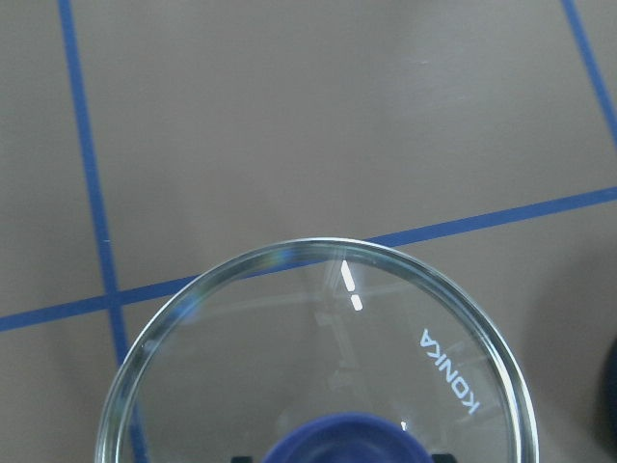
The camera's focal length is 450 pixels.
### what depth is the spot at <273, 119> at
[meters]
0.34 meters or so.

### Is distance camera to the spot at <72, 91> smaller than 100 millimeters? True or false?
false

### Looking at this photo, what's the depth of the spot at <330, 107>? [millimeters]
Roughly 344 millimeters from the viewpoint.

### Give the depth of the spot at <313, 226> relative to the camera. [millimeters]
Close to 332 millimeters.

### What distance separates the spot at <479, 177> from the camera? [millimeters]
About 339 millimeters.

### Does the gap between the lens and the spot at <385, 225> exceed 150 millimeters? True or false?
true

